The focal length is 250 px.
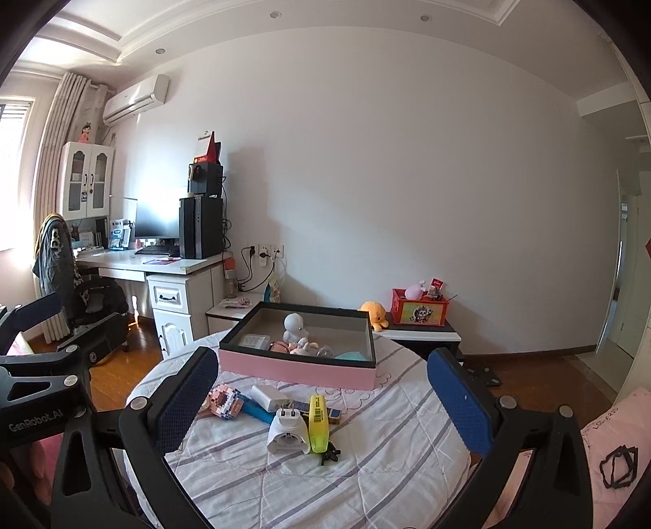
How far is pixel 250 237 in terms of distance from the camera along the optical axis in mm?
1636

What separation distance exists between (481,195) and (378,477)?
1.776m

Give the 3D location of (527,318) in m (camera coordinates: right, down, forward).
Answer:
(1.710, 0.332, 1.537)

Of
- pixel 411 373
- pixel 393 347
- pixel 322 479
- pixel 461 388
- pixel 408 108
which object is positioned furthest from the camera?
pixel 408 108

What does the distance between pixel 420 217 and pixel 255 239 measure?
1.099 m

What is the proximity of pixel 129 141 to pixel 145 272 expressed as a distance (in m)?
1.541

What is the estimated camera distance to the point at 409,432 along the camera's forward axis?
0.293 m

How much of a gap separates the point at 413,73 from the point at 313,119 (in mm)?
854

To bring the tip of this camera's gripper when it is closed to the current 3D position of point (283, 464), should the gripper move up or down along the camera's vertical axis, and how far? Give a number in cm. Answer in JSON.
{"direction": "down", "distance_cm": 18.8}

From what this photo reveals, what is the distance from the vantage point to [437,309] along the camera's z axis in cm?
138.9

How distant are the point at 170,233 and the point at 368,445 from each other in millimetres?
1757

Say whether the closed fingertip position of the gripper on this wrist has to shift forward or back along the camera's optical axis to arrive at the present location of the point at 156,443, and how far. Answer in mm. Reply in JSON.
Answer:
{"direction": "back", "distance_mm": 77}

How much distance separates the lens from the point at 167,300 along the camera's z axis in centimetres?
119.6

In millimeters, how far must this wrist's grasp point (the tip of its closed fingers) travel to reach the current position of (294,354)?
292

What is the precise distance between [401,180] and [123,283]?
8.483 feet

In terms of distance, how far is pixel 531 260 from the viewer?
144.3cm

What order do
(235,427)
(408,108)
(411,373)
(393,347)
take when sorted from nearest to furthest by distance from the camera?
1. (235,427)
2. (411,373)
3. (393,347)
4. (408,108)

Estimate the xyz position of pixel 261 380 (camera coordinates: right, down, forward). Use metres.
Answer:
(-0.108, 0.182, 0.416)

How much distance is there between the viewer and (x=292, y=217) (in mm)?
1582

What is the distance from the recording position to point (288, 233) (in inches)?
63.15

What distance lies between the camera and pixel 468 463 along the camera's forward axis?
228 millimetres

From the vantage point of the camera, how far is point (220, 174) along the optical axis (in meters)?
1.440

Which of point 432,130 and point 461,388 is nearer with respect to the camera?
point 461,388

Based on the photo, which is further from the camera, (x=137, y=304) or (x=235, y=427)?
(x=137, y=304)

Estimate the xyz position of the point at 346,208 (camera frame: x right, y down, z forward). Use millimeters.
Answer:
(160, -442, 1536)

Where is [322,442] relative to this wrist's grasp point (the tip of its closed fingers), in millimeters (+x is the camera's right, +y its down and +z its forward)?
(1, 165, 131)

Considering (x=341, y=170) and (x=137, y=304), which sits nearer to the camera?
(x=341, y=170)
